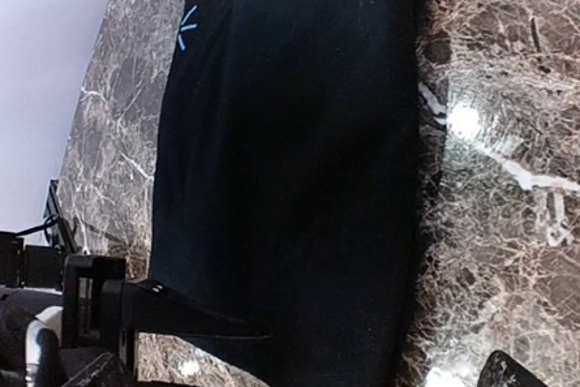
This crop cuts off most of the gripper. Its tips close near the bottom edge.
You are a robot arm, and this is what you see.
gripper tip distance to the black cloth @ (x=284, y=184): 6.1 inches
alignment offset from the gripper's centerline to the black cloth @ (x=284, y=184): 0.4 inches left; 1.2 inches down
